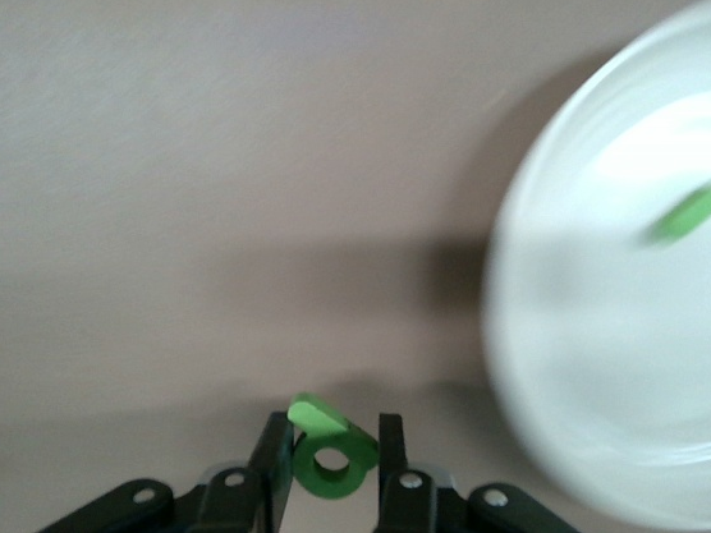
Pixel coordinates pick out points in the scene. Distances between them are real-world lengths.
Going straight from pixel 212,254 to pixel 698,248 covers 0.194m.
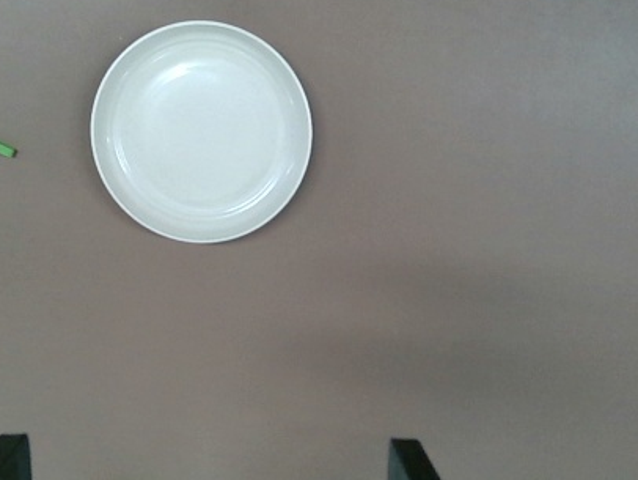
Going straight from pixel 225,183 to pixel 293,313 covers 0.149m.
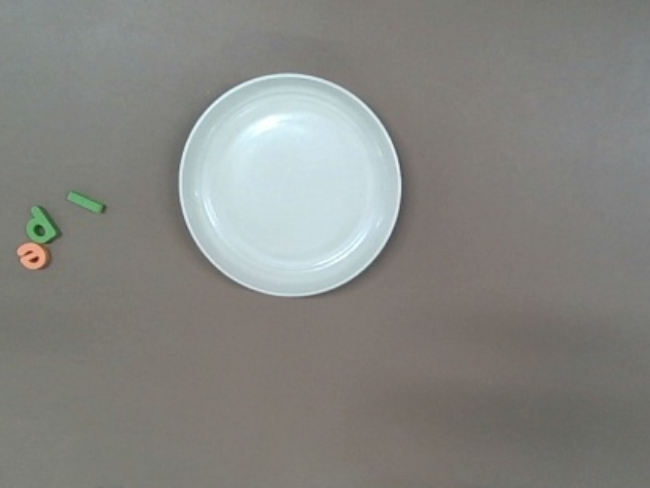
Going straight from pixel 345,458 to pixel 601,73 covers 0.450m.
